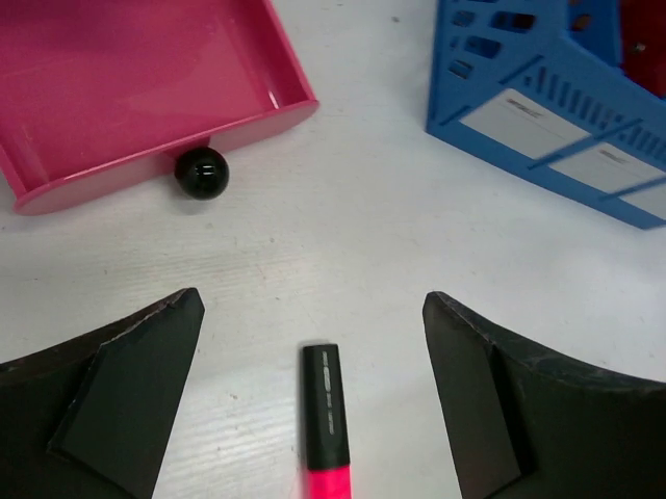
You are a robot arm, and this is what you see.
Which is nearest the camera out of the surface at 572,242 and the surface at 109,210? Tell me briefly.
The surface at 109,210.
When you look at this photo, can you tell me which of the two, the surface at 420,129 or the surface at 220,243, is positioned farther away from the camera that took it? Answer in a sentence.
I think the surface at 420,129.
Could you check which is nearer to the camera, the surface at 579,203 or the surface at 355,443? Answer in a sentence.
It's the surface at 355,443.
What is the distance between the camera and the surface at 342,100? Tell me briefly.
33 cm from the camera.
